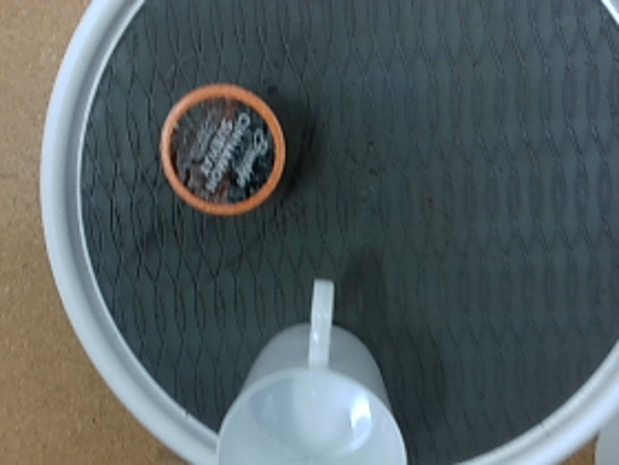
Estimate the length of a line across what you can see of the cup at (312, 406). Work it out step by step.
True size: about 5.8 cm
Opposite edges: (233, 406), (387, 406)
Size in pixels = 387 - 233 = 154 px
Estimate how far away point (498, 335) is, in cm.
32.9
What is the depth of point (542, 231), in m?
0.318
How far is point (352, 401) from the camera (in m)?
0.321
